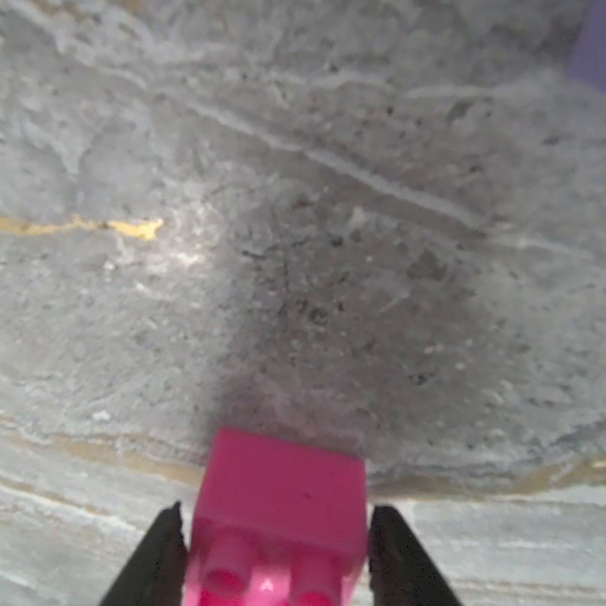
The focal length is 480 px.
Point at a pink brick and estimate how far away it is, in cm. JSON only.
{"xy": [278, 541], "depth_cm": 8.5}
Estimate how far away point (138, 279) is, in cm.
8.5
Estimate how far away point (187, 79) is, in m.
0.068
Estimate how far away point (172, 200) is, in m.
0.077
